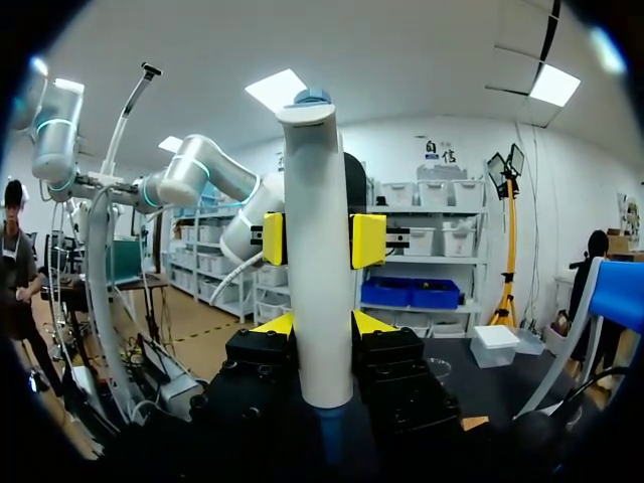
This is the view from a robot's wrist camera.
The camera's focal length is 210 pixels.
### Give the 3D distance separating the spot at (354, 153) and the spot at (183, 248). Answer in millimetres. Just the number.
3355

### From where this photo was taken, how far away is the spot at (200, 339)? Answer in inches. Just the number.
66.8

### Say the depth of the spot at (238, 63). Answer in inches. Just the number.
55.3

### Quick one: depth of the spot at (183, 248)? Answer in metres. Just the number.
3.306

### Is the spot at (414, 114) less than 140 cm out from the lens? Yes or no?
No.

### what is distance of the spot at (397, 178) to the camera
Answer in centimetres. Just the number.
223.6

